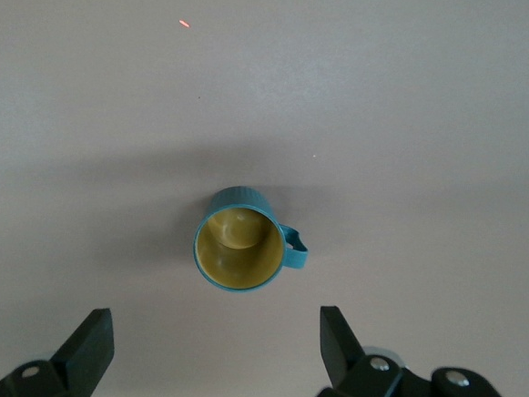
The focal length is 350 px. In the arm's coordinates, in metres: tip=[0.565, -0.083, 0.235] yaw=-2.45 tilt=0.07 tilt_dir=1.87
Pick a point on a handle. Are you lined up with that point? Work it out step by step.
Handle: pixel (295, 256)
Spot straight below the gripper: (233, 201)
Offset right in the image ≈ 0.058 m
Offset up in the image ≈ -0.033 m
Image right, in the arm's axes = (cos(yaw), sin(yaw)) = (cos(-2.45), sin(-2.45)) = (-0.770, -0.638)
Image up, in the arm's axes = (-sin(yaw), cos(yaw)) = (0.638, -0.770)
Move = offset right * image right + offset up * image up = 0.058 * (-0.770, -0.638) + (-0.033) * (0.638, -0.770) = (-0.066, -0.012) m
Goal = tip + move = (0.565, -0.083) + (-0.066, -0.012) = (0.499, -0.095) m
Distance to move = sqrt((-0.066)^2 + (-0.012)^2) = 0.067 m
Lined up (within 0.02 m)? 0.067 >= 0.02, so no
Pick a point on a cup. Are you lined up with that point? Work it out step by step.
Cup: pixel (242, 248)
Spot straight below the gripper: (233, 201)
Offset right in the image ≈ 0.009 m
Offset up in the image ≈ -0.053 m
Image right, in the arm's axes = (cos(yaw), sin(yaw)) = (cos(-2.45), sin(-2.45)) = (-0.770, -0.638)
Image up, in the arm's axes = (-sin(yaw), cos(yaw)) = (0.638, -0.770)
Move = offset right * image right + offset up * image up = 0.009 * (-0.770, -0.638) + (-0.053) * (0.638, -0.770) = (-0.041, 0.035) m
Goal = tip + move = (0.565, -0.083) + (-0.041, 0.035) = (0.524, -0.048) m
Distance to move = sqrt((-0.041)^2 + 0.035^2) = 0.054 m
Lined up (within 0.02 m)? 0.054 >= 0.02, so no
